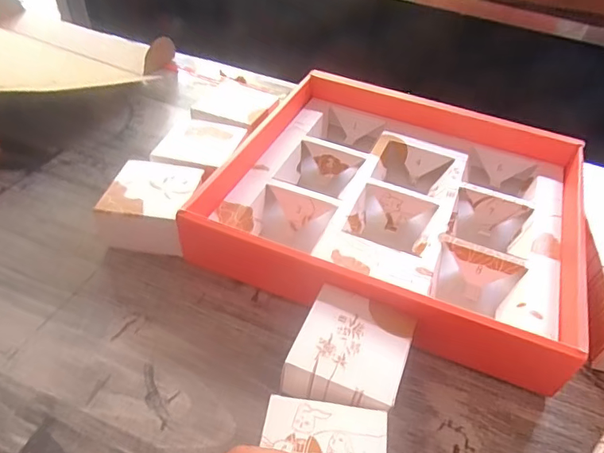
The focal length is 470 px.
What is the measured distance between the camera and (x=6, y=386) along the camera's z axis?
0.390 meters

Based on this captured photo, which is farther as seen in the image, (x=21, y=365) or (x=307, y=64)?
(x=307, y=64)

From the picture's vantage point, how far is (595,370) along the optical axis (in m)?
0.419

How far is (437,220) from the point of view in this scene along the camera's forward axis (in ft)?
1.650

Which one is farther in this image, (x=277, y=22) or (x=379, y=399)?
(x=277, y=22)

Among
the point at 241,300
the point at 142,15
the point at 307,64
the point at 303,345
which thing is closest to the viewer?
the point at 303,345

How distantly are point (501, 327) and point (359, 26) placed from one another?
194.5cm

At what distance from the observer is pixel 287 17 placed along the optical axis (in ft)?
6.542

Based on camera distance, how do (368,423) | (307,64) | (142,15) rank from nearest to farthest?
1. (368,423)
2. (142,15)
3. (307,64)

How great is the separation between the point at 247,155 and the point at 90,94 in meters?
0.298

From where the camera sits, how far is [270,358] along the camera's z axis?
1.367 ft

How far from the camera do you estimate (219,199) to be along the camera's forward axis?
50.0 centimetres

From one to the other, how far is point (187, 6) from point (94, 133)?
1420mm

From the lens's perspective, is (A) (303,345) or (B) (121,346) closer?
(A) (303,345)

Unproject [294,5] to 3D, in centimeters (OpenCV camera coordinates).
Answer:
(-3.0, -92.5, 195.8)

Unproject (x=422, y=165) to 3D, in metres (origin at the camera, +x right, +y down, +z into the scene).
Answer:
(0.156, -0.079, 0.597)

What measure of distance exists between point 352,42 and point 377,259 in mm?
1876

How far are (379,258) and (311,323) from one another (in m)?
0.109

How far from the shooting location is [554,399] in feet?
1.312

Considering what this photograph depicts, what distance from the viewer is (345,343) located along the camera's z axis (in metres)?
0.370

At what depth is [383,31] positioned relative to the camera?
2058 mm

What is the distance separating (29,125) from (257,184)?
31.9 centimetres

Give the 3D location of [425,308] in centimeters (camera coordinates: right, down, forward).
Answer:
(10.6, 7.1, 39.6)
